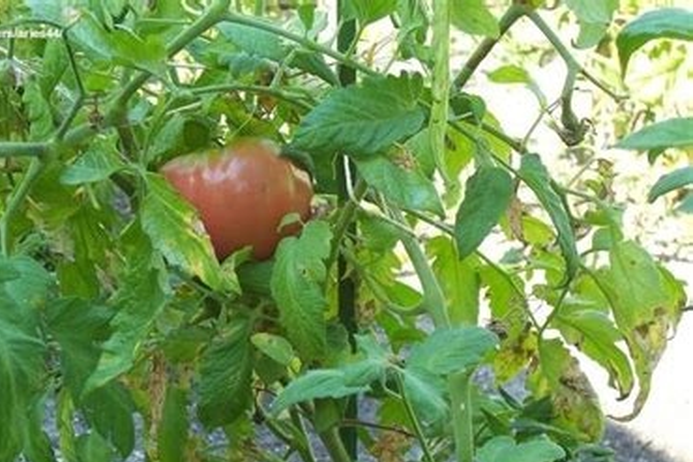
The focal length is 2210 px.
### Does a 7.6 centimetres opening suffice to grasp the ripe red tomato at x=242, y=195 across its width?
nope

